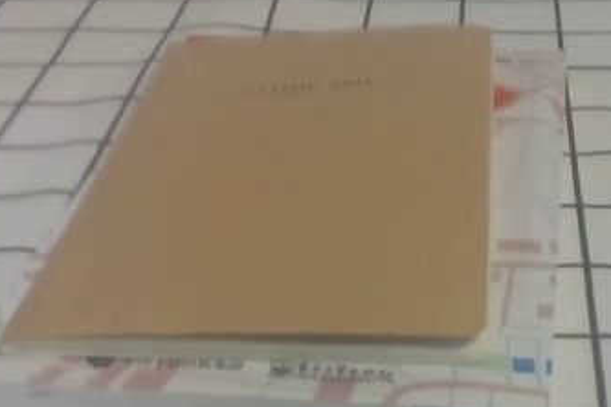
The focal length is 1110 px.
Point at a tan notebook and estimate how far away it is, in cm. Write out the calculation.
Pixel: (292, 189)
Endpoints: (83, 201), (487, 181)
Apparent size = sqrt((487 - 83)^2 + (201 - 181)^2) = 404 px
Physical size: about 13.9 cm
Distance = focal length * physical size / apparent size = 1110 * 13.9 / 404 = 38.2 cm
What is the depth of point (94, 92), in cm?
49.9
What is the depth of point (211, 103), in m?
0.43
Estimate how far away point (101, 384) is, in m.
0.32
